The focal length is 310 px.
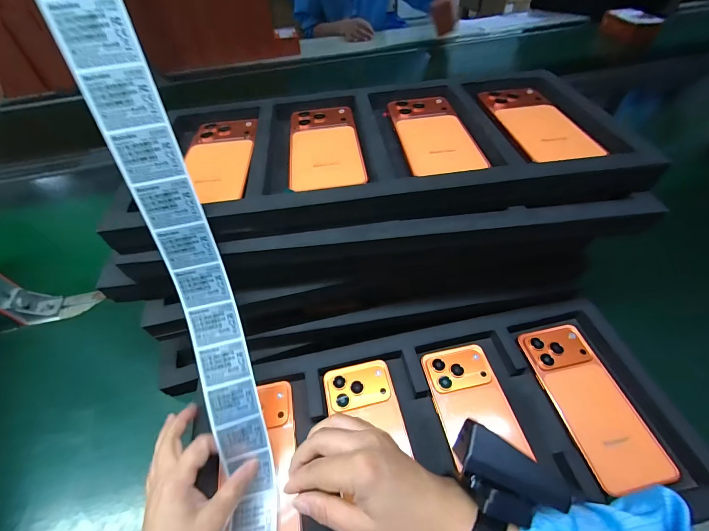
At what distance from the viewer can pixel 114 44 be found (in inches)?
7.84

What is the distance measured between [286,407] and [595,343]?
1.206 feet

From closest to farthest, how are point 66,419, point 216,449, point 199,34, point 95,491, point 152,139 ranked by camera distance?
point 152,139 < point 216,449 < point 95,491 < point 66,419 < point 199,34

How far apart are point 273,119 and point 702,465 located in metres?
0.544

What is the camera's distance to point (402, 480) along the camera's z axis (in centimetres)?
21.5

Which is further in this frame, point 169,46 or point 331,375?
point 169,46

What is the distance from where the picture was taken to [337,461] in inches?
8.78

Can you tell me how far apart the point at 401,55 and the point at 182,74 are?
2.592 ft

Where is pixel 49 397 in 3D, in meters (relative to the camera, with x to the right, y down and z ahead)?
(-0.373, 0.162, 0.382)

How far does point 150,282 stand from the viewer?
0.994ft

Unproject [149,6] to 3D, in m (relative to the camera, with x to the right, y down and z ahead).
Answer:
(-0.631, -0.799, 0.964)

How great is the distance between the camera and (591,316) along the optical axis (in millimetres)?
375

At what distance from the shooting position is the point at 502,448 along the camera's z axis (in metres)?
0.221

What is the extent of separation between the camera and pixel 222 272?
0.275 m

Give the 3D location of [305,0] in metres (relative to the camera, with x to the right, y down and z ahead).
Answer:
(-0.210, -1.136, 1.341)

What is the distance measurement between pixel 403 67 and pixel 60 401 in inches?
51.52

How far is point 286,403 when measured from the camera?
34.6cm

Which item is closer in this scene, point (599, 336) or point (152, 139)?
point (152, 139)

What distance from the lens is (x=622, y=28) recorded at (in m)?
0.999

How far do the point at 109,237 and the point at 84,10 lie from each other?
0.159m

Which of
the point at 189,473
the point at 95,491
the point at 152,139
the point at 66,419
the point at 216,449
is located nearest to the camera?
the point at 152,139

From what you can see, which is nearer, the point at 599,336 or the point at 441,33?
the point at 599,336

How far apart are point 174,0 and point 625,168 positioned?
1279 millimetres
